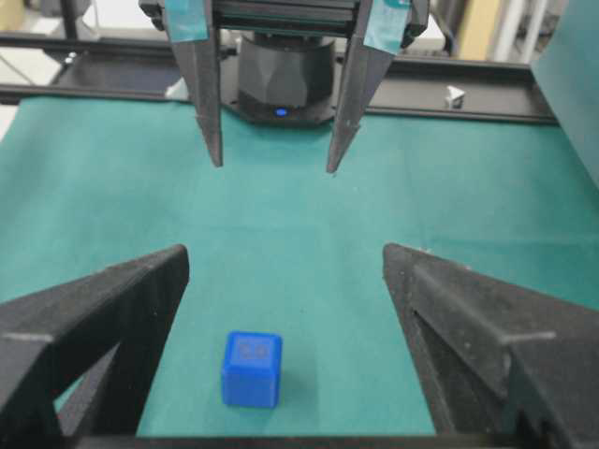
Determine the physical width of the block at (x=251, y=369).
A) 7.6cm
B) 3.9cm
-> B
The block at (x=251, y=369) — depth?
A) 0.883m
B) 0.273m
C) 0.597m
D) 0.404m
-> D
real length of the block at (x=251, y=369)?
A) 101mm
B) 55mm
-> B
